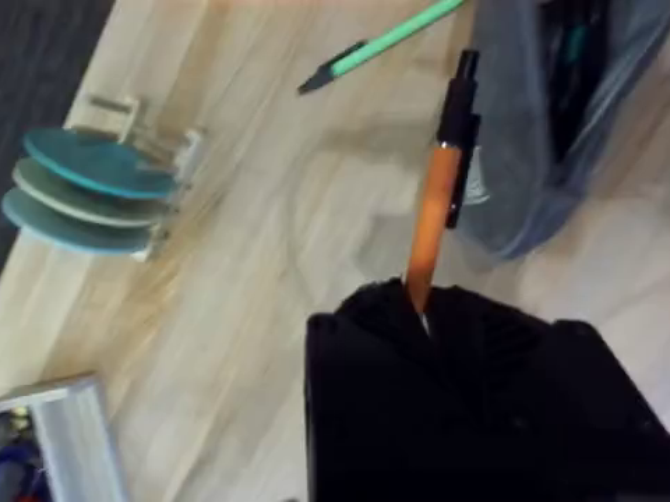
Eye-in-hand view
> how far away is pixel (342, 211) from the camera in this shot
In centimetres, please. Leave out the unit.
42.9
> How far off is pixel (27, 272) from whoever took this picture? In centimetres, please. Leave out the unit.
49.2
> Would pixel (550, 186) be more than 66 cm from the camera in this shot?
No
